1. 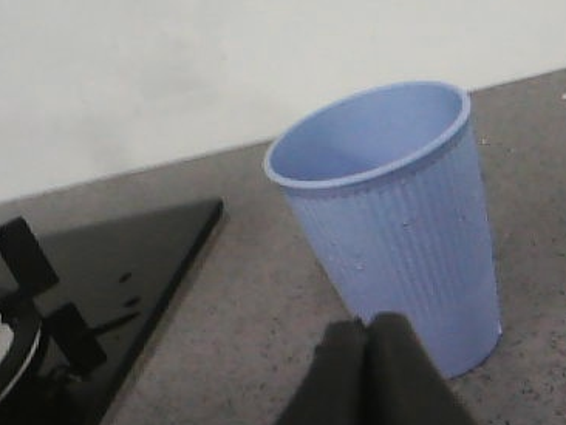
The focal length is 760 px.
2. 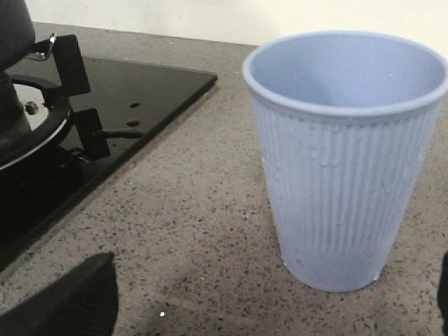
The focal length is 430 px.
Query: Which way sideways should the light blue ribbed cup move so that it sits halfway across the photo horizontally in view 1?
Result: Left.
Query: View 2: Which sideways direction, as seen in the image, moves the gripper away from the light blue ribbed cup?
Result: Left.
